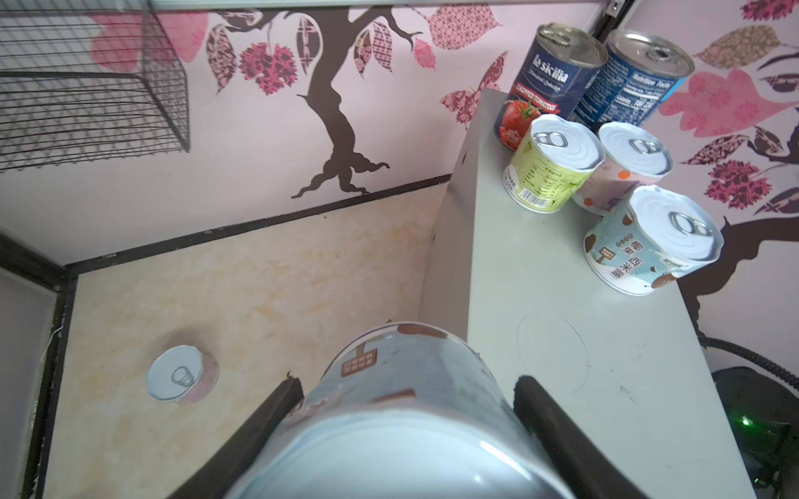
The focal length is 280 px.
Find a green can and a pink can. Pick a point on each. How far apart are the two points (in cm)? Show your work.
Green can: at (559, 154), depth ≈ 26.2 cm
Pink can: at (636, 165), depth ≈ 27.0 cm
Gap across the image ≈ 8.0 cm
Depth gap = 27.0 − 26.2 = 0.8 cm
Total distance = √(gap across the image² + depth gap²) = √(8.0² + 0.8²) = 8.0 cm
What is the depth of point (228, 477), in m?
0.06
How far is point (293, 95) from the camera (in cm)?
50.3
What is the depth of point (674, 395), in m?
0.22
